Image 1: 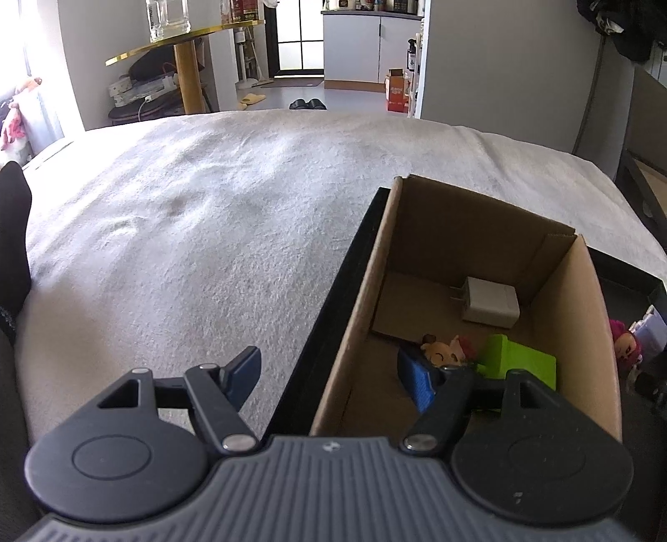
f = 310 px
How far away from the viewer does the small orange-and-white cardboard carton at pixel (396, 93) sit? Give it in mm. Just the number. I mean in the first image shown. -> 1750
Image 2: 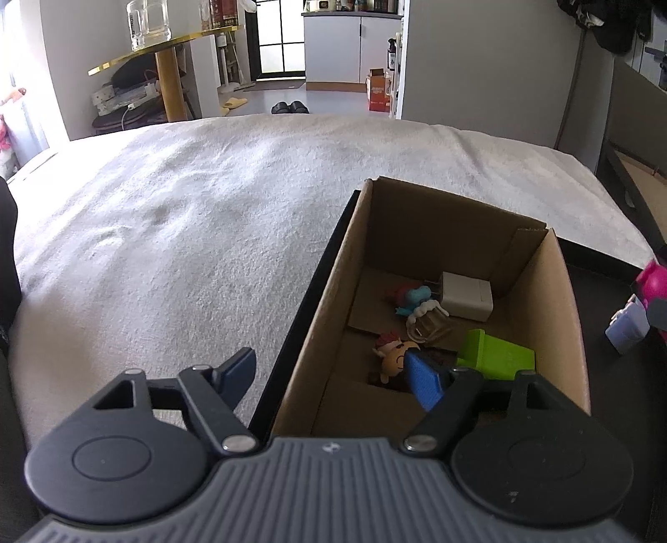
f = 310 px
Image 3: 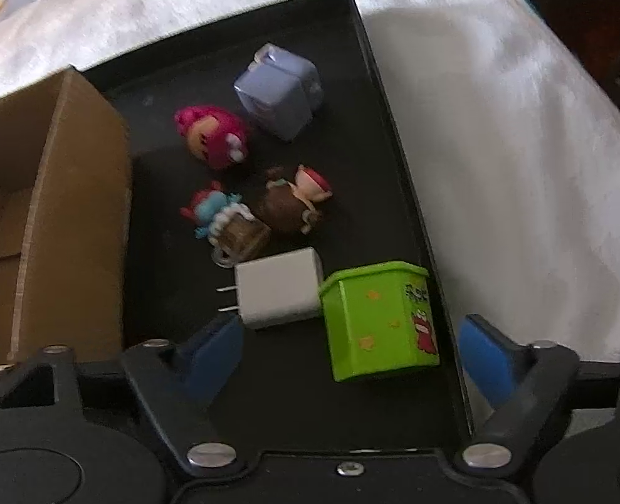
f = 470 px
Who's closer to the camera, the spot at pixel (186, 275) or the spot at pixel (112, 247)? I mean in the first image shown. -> spot at pixel (186, 275)
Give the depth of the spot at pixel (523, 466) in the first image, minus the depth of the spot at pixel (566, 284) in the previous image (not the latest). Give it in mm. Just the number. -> -109
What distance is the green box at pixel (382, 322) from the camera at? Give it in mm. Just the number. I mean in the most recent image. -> 197
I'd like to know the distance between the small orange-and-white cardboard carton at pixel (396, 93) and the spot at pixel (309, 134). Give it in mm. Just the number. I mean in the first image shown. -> 1628
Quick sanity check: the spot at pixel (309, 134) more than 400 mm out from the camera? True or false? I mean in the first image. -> True.
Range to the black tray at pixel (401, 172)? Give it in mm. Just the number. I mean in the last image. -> 259
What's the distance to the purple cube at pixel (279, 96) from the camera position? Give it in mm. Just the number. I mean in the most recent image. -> 269
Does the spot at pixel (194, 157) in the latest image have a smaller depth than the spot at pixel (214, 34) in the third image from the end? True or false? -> True.
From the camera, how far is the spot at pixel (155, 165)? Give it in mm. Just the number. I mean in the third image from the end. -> 473
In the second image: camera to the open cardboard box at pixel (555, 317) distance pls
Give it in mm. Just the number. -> 160
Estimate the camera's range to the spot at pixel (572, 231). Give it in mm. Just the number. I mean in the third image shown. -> 220
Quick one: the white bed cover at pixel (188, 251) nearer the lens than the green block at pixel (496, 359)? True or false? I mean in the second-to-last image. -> False.
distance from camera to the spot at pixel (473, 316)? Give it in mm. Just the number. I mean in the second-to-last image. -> 228
